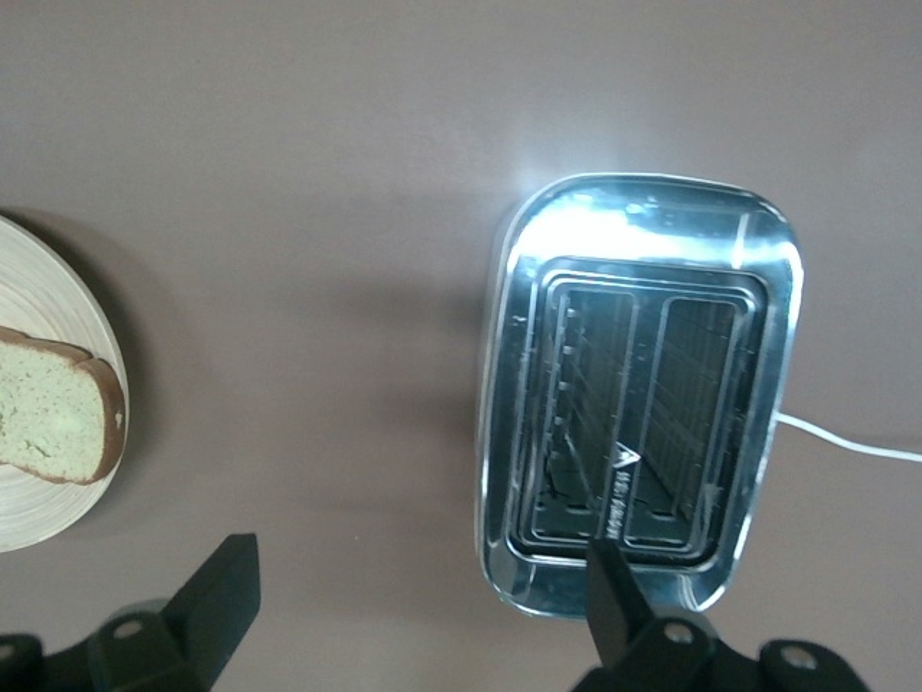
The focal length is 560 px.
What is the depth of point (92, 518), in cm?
51.5
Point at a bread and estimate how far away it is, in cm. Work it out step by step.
Position in the image: (62, 400)
Opposite edges: (62, 343), (62, 482)
Size in the image = 482 - 343 = 139 px
Real size ≈ 11.4 cm
Depth = focal length * real size / size in the image = 560 * 11.4 / 139 = 45.9 cm
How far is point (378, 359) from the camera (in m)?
0.476
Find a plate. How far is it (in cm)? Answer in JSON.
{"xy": [46, 303], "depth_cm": 44.8}
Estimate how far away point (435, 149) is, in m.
0.438
